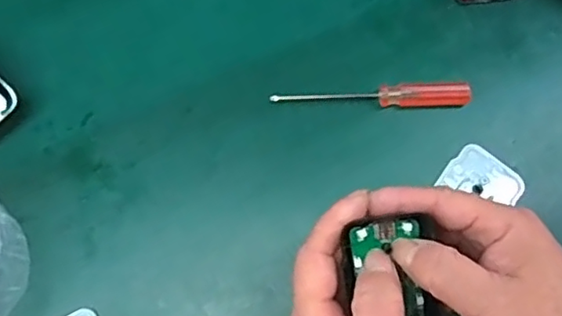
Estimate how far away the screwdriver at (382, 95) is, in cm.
37.9
